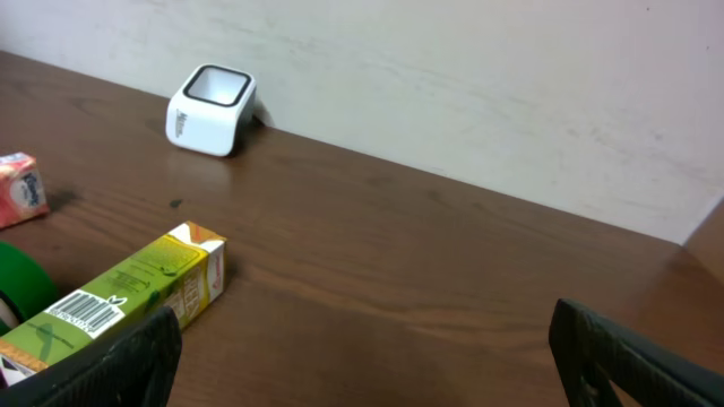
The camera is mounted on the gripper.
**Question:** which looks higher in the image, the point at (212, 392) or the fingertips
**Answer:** The fingertips are higher in the image.

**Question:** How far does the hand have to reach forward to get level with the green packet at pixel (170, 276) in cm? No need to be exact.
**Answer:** 12 cm more.

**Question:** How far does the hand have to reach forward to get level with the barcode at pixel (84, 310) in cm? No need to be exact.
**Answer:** 8 cm more.

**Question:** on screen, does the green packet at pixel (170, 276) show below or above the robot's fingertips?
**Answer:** In the 2D image, the green packet at pixel (170, 276) is above the robot's fingertips.

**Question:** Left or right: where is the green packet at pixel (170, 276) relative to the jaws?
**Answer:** I'd say left.

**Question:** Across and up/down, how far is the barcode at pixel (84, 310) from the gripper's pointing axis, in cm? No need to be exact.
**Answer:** Go 15 cm left and 6 cm down.

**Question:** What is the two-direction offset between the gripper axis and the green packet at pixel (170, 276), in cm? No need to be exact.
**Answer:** Shift 12 cm left and 7 cm down.

